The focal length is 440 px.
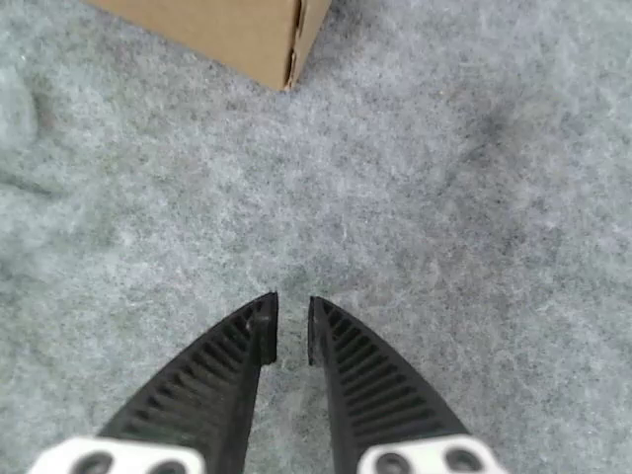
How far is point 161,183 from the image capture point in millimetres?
155

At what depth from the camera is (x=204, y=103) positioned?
0.160 meters

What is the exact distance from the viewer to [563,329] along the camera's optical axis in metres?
0.164

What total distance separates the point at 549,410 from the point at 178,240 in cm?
14.4

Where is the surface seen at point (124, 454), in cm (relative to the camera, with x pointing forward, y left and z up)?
(7.3, 3.2, -3.5)

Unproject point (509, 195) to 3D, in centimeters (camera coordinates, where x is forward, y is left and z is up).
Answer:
(16.9, -7.0, 1.6)

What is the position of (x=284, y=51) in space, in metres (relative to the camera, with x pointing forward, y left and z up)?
(0.134, 0.012, 0.056)

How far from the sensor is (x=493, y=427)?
0.157 m

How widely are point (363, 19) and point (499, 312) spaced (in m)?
0.121

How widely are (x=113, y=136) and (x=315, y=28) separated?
0.079 m

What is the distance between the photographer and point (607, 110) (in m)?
0.176

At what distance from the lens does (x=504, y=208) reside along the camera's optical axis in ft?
0.551

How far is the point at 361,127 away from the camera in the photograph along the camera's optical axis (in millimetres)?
165

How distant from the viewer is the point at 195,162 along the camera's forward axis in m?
0.157

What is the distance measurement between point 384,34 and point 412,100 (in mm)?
28

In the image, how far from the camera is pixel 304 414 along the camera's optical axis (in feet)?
0.500

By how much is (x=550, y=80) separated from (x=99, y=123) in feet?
0.555

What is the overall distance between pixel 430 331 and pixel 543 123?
3.63 inches
